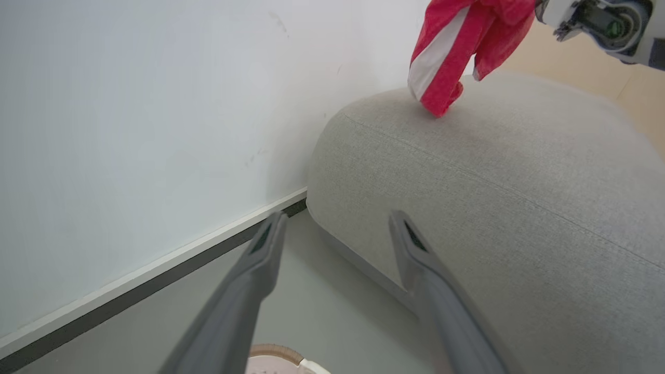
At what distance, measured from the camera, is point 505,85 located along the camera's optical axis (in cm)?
55.0

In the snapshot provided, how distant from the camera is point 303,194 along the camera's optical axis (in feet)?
2.21

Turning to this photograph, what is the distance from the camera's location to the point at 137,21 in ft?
0.91

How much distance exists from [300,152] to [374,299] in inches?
14.40

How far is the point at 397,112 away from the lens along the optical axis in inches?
15.95

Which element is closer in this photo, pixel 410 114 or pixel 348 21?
pixel 410 114

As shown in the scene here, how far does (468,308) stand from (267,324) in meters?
0.47

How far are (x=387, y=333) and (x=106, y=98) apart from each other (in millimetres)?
558

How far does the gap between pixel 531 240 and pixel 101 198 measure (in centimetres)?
54.5

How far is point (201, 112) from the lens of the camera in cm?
38.3

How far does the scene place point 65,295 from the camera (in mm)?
352

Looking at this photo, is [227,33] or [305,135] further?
[305,135]

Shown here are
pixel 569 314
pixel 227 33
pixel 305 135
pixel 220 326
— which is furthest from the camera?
pixel 305 135

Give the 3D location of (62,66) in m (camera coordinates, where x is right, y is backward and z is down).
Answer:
(-0.286, -0.249, -0.138)

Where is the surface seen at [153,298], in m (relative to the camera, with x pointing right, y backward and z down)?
(-0.334, -0.458, 0.187)

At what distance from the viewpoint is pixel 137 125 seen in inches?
12.93

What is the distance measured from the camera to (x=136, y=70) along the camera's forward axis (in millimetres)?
300

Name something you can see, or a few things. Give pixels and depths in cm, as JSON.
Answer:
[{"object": "white wall", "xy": [156, 104], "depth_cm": 33.3}, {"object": "grey seat", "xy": [493, 181], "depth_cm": 30.7}]
